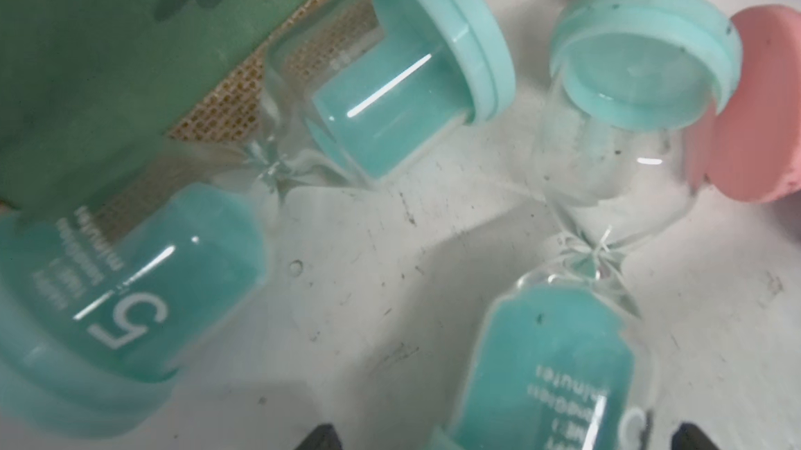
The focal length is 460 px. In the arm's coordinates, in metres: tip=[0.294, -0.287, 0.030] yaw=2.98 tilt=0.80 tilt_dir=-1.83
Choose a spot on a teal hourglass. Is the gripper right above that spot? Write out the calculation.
Teal hourglass: pixel (118, 305)
Where the gripper would land: (471, 427)
Gap right in the picture ≈ -0.060 m
Gap up in the picture ≈ 0.022 m
Picture right, in the arm's axes = (cos(yaw), sin(yaw)) = (cos(2.98), sin(2.98)) = (-0.987, 0.161)
Picture up, in the arm's axes = (-sin(yaw), cos(yaw)) = (-0.161, -0.987)
Move = gap right × picture right + gap up × picture up = -0.060 × (-0.987, 0.161) + 0.022 × (-0.161, -0.987) = (0.056, -0.031) m
Target = tip + move = (0.294, -0.287) + (0.056, -0.031) = (0.350, -0.318) m
Distance to move = √(0.056² + (-0.031)²) = 0.064 m
Lined up (within 0.02 m)? 0.064 ≥ 0.02, so no
